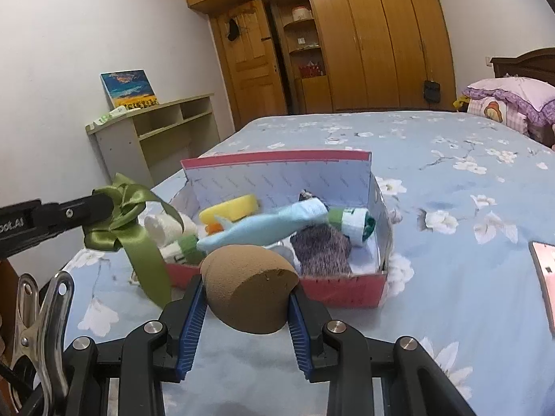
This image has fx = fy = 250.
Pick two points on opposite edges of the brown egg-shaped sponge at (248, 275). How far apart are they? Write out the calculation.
Real size ≈ 3.9 cm
Opposite edges: (232, 328), (258, 246)
Apparent size = √((258 - 232)² + (328 - 246)²) = 86 px
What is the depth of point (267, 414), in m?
0.14
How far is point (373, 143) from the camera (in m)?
0.62
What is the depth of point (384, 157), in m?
0.51
